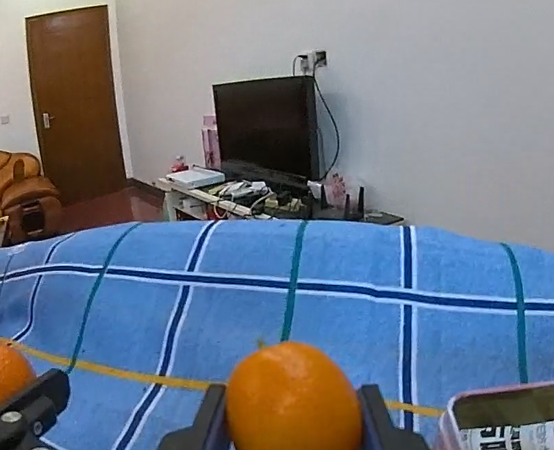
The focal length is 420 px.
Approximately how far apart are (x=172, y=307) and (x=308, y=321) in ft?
0.321

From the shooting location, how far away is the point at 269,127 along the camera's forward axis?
1.909 meters

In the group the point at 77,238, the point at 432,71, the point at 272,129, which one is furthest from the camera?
the point at 272,129

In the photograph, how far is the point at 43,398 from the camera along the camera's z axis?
130 millimetres

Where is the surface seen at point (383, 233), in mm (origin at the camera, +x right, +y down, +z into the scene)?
(77, 5, 296)

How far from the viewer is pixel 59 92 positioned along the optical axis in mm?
3821

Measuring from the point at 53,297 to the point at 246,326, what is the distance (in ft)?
0.583

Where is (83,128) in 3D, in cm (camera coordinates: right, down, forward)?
(-203.6, -108.3, 405.8)

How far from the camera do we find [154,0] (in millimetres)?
3019

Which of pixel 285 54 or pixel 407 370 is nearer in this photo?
pixel 407 370

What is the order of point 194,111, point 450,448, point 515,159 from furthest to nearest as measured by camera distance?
point 194,111
point 515,159
point 450,448

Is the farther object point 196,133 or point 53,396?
point 196,133

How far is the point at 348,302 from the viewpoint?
10.61 inches

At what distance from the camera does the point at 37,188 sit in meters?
2.984

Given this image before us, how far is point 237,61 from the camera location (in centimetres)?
226.0

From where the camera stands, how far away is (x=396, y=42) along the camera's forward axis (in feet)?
4.564

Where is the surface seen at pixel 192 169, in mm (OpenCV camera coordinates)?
(-511, -343, 2503)

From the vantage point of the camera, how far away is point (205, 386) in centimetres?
24.1

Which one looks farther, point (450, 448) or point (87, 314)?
point (87, 314)

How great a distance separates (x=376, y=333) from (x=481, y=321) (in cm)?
7.0

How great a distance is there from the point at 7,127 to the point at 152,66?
5.578 feet

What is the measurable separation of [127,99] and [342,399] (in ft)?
14.736

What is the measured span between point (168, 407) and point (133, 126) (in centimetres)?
422.1
